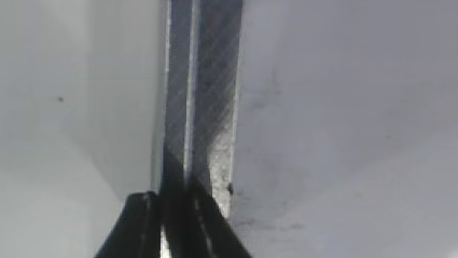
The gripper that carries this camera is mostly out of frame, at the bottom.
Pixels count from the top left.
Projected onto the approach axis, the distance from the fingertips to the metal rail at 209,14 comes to 1 cm.
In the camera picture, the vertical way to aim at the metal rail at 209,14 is up.
